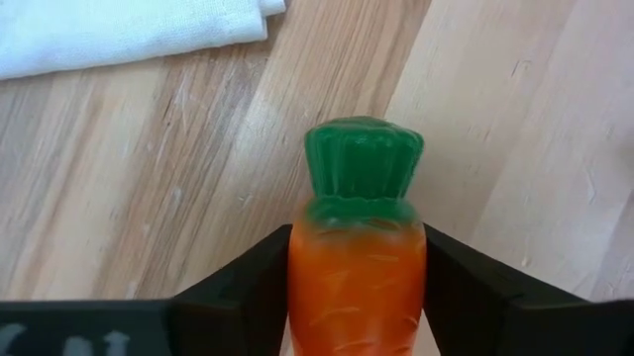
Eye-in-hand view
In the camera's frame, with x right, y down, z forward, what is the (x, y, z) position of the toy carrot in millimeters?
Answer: 10, 17, 81
